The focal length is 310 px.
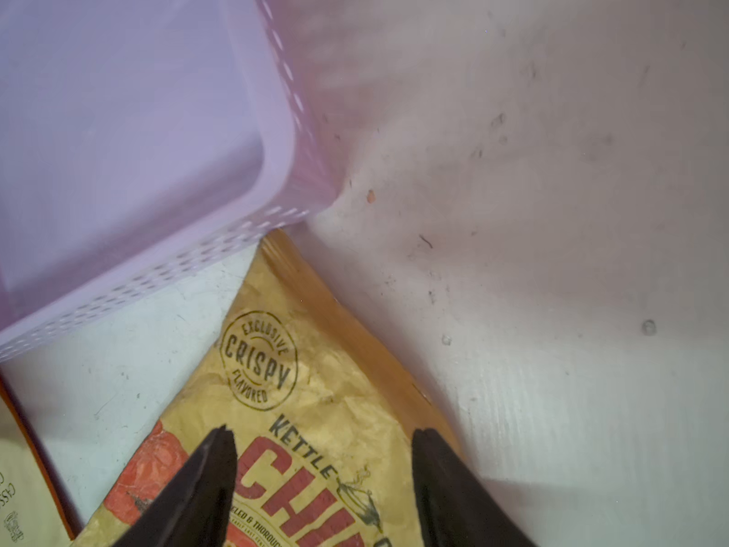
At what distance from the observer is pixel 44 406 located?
0.794ft

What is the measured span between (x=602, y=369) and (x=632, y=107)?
104 mm

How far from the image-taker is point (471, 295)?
15.9cm

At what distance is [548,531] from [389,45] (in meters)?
0.236

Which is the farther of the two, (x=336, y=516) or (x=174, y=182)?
(x=174, y=182)

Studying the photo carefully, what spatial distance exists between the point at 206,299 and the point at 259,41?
151 mm

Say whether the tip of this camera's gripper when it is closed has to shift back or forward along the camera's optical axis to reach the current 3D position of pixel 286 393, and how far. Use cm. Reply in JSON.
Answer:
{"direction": "forward", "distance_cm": 5.9}

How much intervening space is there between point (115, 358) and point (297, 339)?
0.175 meters

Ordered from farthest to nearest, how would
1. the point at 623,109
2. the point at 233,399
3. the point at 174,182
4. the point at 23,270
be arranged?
the point at 23,270 → the point at 174,182 → the point at 233,399 → the point at 623,109

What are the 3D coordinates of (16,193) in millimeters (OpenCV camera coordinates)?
(-291, -63, 223)

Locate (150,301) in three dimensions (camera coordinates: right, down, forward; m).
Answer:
(-0.154, 0.019, 0.203)

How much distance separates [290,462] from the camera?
0.515ft

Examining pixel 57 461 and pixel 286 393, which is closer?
pixel 286 393

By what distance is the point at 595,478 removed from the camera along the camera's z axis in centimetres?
15.4

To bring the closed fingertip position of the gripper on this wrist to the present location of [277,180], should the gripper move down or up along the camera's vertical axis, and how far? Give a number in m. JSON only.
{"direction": "up", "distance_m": 0.077}

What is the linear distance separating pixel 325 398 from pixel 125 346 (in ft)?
0.574

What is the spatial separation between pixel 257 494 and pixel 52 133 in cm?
28.2

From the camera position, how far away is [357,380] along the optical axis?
14.3 centimetres

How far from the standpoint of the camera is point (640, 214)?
0.467 feet

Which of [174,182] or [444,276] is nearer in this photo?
[444,276]

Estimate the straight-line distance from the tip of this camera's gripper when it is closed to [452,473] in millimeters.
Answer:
37

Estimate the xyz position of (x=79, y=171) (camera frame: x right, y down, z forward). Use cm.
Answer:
(-21.1, -7.0, 20.3)

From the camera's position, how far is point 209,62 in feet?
0.572

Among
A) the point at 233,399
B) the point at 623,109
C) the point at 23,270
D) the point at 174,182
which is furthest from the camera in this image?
the point at 23,270

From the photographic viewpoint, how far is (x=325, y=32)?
159 millimetres

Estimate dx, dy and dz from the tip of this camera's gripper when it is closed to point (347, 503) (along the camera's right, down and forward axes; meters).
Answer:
(0.001, 0.055, 0.056)

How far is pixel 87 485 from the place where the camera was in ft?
0.778
